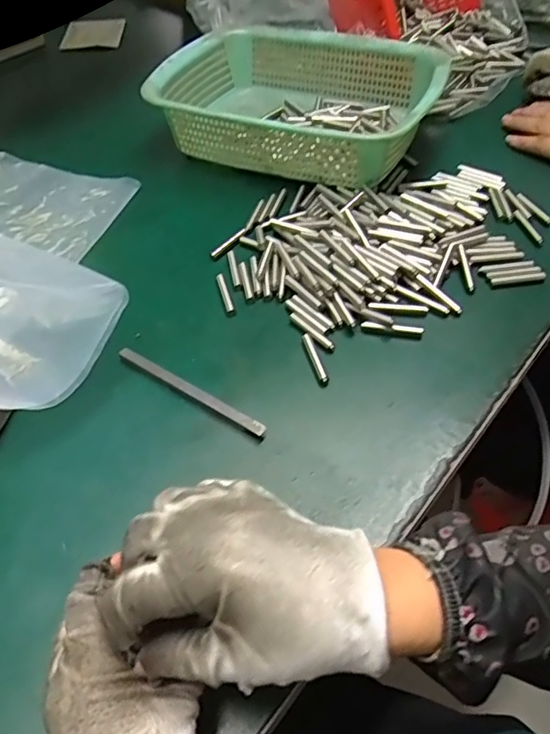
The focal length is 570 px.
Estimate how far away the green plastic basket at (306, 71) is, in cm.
62.1
